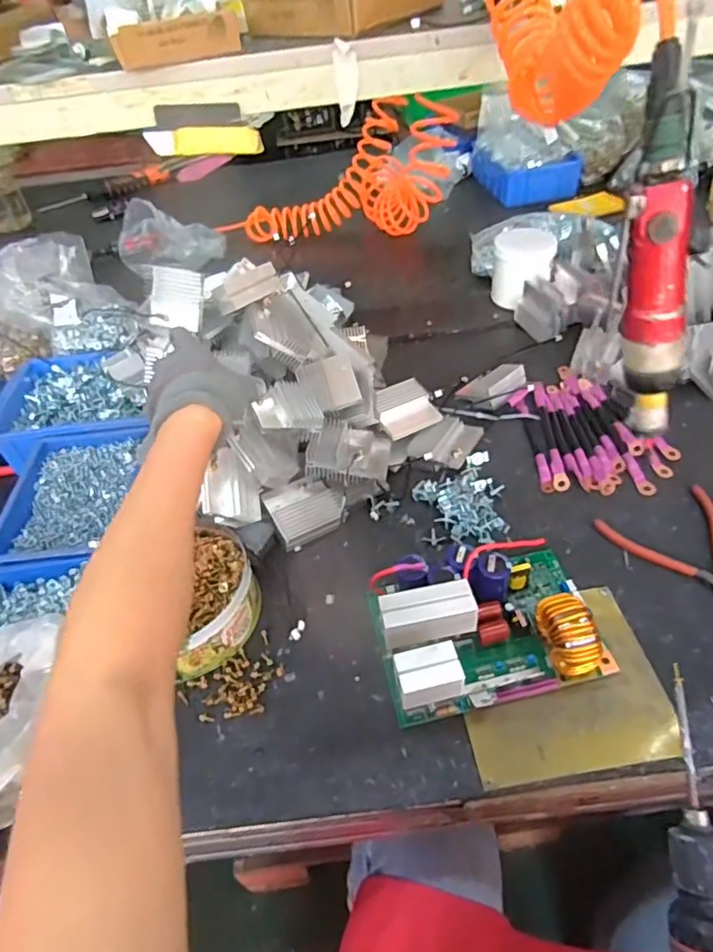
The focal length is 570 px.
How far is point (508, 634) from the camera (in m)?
0.477
